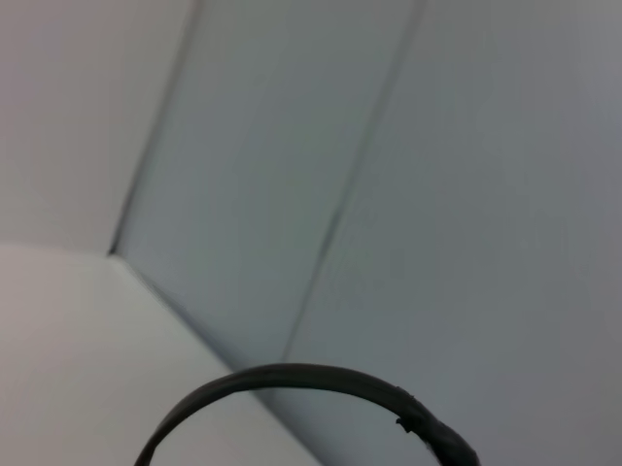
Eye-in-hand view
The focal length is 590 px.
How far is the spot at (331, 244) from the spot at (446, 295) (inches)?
5.3 inches or so.

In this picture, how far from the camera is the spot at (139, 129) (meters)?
The spot at (139, 129) sits about 0.819 meters away.

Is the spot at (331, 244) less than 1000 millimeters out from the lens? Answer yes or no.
Yes.

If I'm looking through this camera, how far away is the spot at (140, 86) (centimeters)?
Roughly 79.7 centimeters.

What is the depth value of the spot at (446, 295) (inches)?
Its depth is about 18.1 inches.

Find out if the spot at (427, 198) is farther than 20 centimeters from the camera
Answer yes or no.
Yes.

